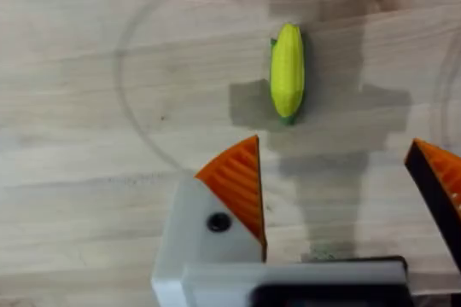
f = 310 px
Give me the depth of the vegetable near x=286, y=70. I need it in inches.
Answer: Its depth is about 11.6 inches.
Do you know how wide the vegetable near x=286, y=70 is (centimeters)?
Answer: Probably around 3.4 centimeters.
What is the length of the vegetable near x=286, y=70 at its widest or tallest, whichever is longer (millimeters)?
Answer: Approximately 100 millimeters.
